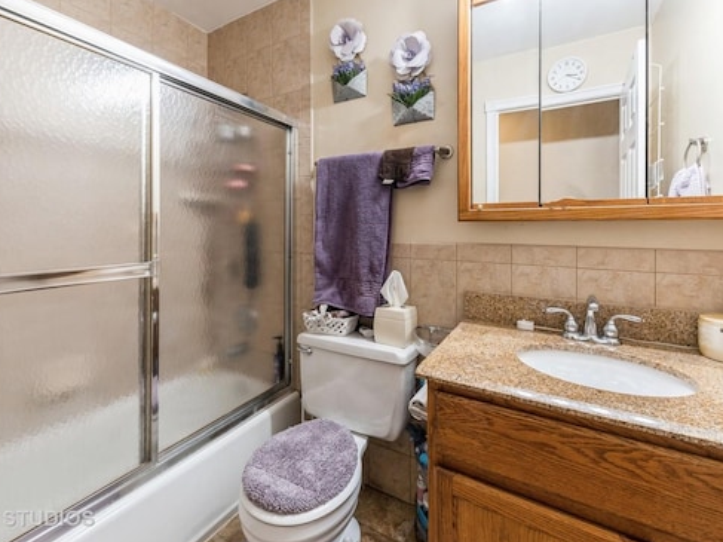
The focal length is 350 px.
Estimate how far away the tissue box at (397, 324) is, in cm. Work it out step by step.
Edges: (372, 326), (416, 326)
Actual span ≈ 16.2 cm
Span in pixels = 416 − 372 = 44 px
Distance = focal length × actual span ÷ span in pixels = 350 × 16.2 ÷ 44 = 128.9 cm
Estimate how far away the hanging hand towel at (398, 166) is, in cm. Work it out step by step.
Edges: (396, 148), (396, 186)
Actual span ≈ 14.6 cm
Span in pixels = 186 − 148 = 38 px
Distance = focal length × actual span ÷ span in pixels = 350 × 14.6 ÷ 38 = 134.5 cm
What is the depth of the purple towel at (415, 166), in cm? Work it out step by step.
Edges: (415, 146), (415, 185)
Actual span ≈ 14.5 cm
Span in pixels = 185 − 146 = 39 px
Distance = focal length × actual span ÷ span in pixels = 350 × 14.5 ÷ 39 = 130.1 cm
